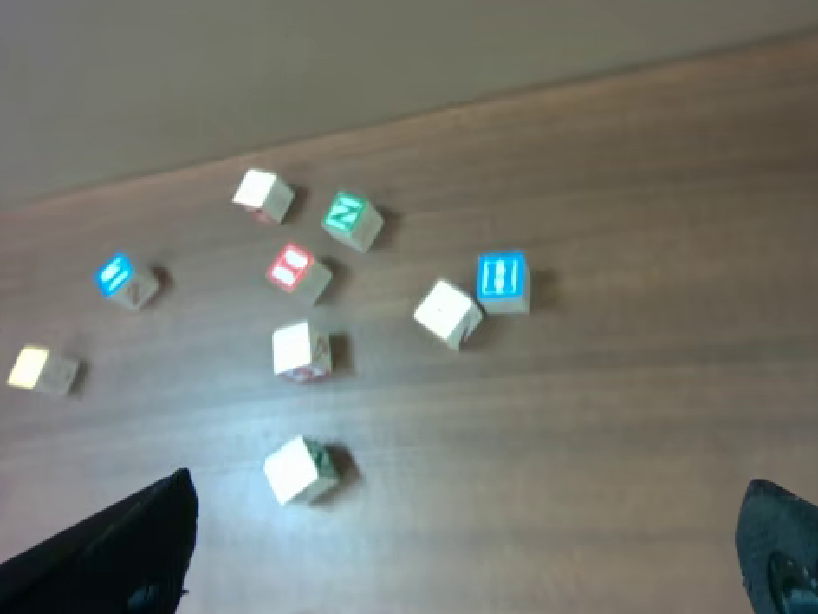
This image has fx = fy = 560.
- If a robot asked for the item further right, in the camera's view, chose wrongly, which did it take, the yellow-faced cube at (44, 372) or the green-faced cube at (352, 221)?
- The yellow-faced cube
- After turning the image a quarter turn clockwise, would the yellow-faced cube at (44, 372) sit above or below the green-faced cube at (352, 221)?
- Above
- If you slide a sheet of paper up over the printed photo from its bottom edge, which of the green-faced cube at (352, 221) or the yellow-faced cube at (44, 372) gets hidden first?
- The yellow-faced cube
